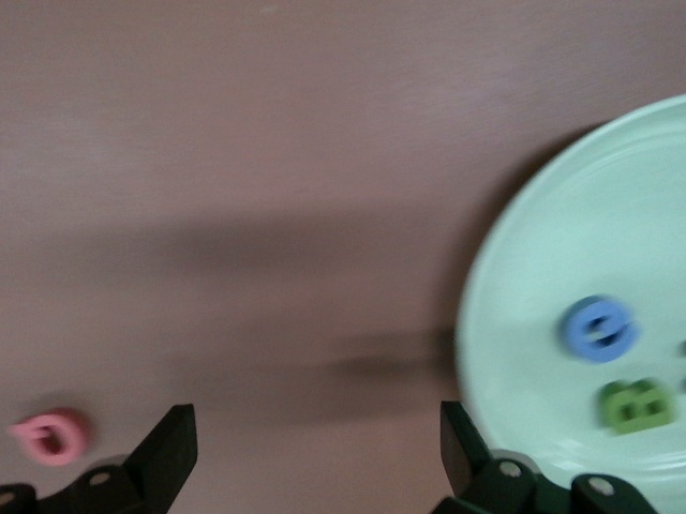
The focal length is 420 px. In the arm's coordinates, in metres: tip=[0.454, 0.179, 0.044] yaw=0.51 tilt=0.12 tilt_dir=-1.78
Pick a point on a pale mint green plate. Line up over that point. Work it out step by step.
Pale mint green plate: at (596, 224)
Spot straight below the gripper: (331, 354)
Gap right in the picture ≈ 0.124 m
Gap up in the picture ≈ 0.067 m
Picture right, in the arm's axes = (cos(yaw), sin(yaw)) = (cos(0.51), sin(0.51)) = (0.873, 0.488)
Picture up, in the arm's axes = (-sin(yaw), cos(yaw)) = (-0.488, 0.873)
Move = gap right × picture right + gap up × picture up = 0.124 × (0.873, 0.488) + 0.067 × (-0.488, 0.873) = (0.076, 0.119) m
Target = tip + move = (0.454, 0.179) + (0.076, 0.119) = (0.530, 0.298) m
Length of the move = √(0.076² + 0.119²) = 0.141 m
Lined up before the move (within 0.02 m)? 0.141 ≥ 0.02, so no
